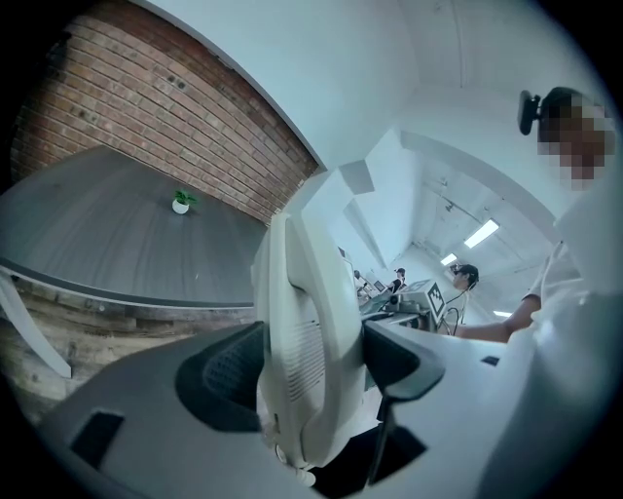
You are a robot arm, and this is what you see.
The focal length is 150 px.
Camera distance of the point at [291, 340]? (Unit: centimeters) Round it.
approx. 8 centimeters
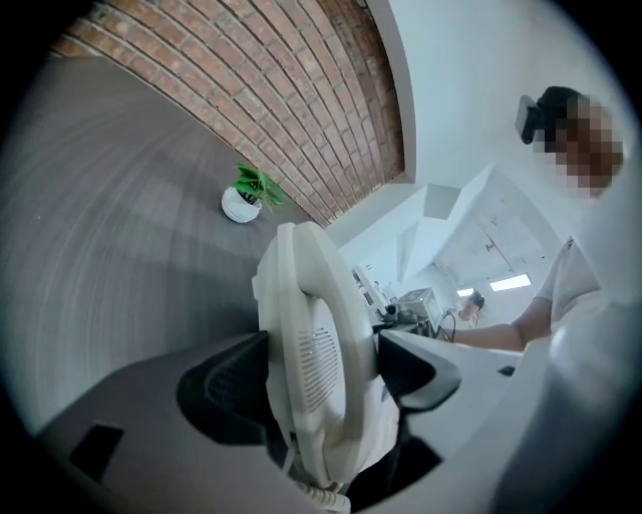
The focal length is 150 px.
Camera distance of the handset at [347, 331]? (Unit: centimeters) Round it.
approx. 9 centimeters
